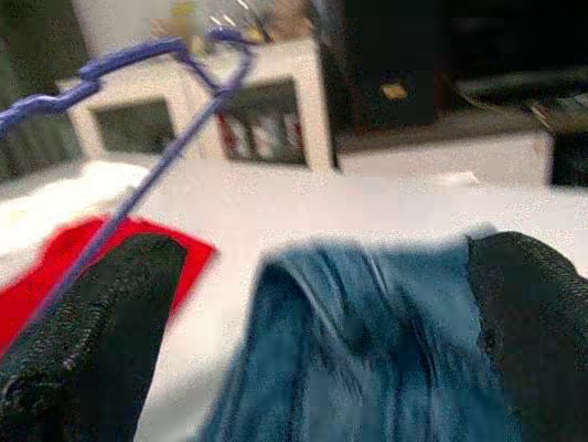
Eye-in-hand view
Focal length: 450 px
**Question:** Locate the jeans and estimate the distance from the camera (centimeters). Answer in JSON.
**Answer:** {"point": [381, 390], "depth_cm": 21.8}

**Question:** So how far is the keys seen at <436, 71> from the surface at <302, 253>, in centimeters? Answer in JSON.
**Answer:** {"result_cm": null}

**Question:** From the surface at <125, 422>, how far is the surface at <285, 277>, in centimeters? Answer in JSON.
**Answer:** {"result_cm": 16.9}

